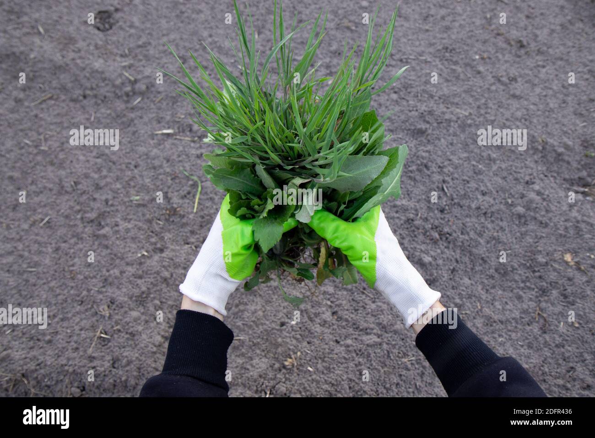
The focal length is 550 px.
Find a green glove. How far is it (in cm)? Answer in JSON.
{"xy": [378, 259], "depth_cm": 69.9}
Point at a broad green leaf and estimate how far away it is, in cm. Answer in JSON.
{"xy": [357, 172], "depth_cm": 60.2}
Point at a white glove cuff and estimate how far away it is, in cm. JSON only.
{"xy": [400, 276], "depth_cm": 70.6}
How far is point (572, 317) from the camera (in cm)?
84.7
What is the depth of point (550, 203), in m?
0.905
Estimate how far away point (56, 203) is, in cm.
91.1
